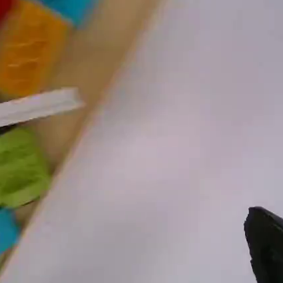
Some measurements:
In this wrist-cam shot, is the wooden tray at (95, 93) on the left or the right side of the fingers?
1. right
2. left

2

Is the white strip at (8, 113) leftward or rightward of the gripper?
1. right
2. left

2

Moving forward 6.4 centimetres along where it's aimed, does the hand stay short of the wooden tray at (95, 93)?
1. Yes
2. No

1

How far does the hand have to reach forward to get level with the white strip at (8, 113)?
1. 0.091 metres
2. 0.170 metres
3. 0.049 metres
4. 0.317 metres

1

